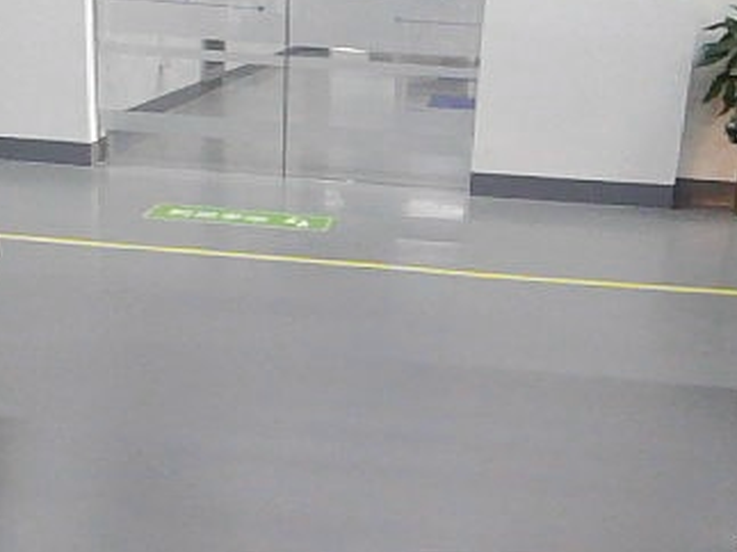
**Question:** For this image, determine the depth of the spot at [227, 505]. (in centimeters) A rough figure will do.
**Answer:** approx. 219 cm

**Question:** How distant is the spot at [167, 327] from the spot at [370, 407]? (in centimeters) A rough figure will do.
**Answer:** approx. 80 cm

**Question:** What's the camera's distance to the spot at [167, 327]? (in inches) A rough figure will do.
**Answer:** approx. 127 in

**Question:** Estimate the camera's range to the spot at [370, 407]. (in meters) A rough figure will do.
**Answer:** approx. 2.71 m

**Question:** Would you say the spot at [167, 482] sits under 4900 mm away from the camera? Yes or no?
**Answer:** yes

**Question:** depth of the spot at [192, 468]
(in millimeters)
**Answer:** approx. 2346 mm

